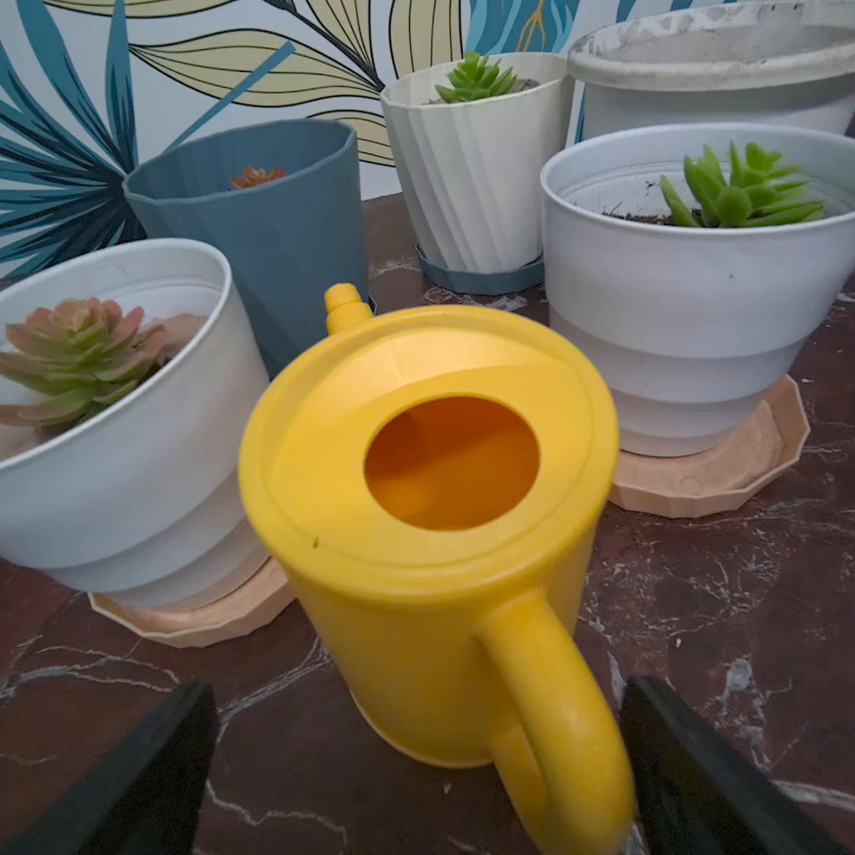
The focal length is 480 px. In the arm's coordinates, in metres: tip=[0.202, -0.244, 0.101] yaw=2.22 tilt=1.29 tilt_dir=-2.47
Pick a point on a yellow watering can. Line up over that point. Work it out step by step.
Yellow watering can: at (467, 553)
Spot straight below the gripper: (441, 810)
Error right in the picture ≈ 0.011 m
Error up in the picture ≈ 0.014 m
Picture right, in the arm's axes = (cos(yaw), sin(yaw)) = (cos(2.22), sin(2.22)) = (-0.605, 0.797)
Picture up, in the arm's axes = (-sin(yaw), cos(yaw)) = (-0.797, -0.605)
Move = error right × picture right + error up × picture up = 0.011 × (-0.605, 0.797) + 0.014 × (-0.797, -0.605) = (-0.018, 0.000) m
Goal = tip + move = (0.202, -0.244) + (-0.018, 0.000) = (0.184, -0.244) m
Length of the move = √((-0.018)² + 0.000²) = 0.018 m
Lined up before the move (within 0.02 m)? 0.018 < 0.02, so yes
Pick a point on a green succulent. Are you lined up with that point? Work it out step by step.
Green succulent: at (752, 200)
Spot straight below the gripper: (441, 810)
Error right in the picture ≈ 0.137 m
Error up in the picture ≈ 0.161 m
Picture right, in the arm's axes = (cos(yaw), sin(yaw)) = (cos(2.22), sin(2.22)) = (-0.605, 0.797)
Picture up, in the arm's axes = (-sin(yaw), cos(yaw)) = (-0.797, -0.605)
Move = error right × picture right + error up × picture up = 0.137 × (-0.605, 0.797) + 0.161 × (-0.797, -0.605) = (-0.211, 0.012) m
Goal = tip + move = (0.202, -0.244) + (-0.211, 0.012) = (-0.009, -0.232) m
Length of the move = √((-0.211)² + 0.012²) = 0.211 m
Lined up (within 0.02 m)? 0.211 ≥ 0.02, so no
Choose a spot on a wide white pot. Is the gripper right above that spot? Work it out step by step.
Wide white pot: at (111, 509)
Spot straight below the gripper: (441, 810)
Error right in the picture ≈ -0.096 m
Error up in the picture ≈ 0.058 m
Picture right, in the arm's axes = (cos(yaw), sin(yaw)) = (cos(2.22), sin(2.22)) = (-0.605, 0.797)
Picture up, in the arm's axes = (-sin(yaw), cos(yaw)) = (-0.797, -0.605)
Move = error right × picture right + error up × picture up = -0.096 × (-0.605, 0.797) + 0.058 × (-0.797, -0.605) = (0.012, -0.112) m
Goal = tip + move = (0.202, -0.244) + (0.012, -0.112) = (0.214, -0.356) m
Length of the move = √(0.012² + (-0.112)²) = 0.113 m
Lined up (within 0.02 m)? 0.113 ≥ 0.02, so no
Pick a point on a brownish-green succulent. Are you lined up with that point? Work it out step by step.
Brownish-green succulent: at (82, 354)
Spot straight below the gripper: (441, 810)
Error right in the picture ≈ -0.121 m
Error up in the picture ≈ 0.110 m
Picture right, in the arm's axes = (cos(yaw), sin(yaw)) = (cos(2.22), sin(2.22)) = (-0.605, 0.797)
Picture up, in the arm's axes = (-sin(yaw), cos(yaw)) = (-0.797, -0.605)
Move = error right × picture right + error up × picture up = -0.121 × (-0.605, 0.797) + 0.110 × (-0.797, -0.605) = (-0.014, -0.163) m
Goal = tip + move = (0.202, -0.244) + (-0.014, -0.163) = (0.188, -0.407) m
Length of the move = √((-0.014)² + (-0.163)²) = 0.164 m
Lined up (within 0.02 m)? 0.164 ≥ 0.02, so no
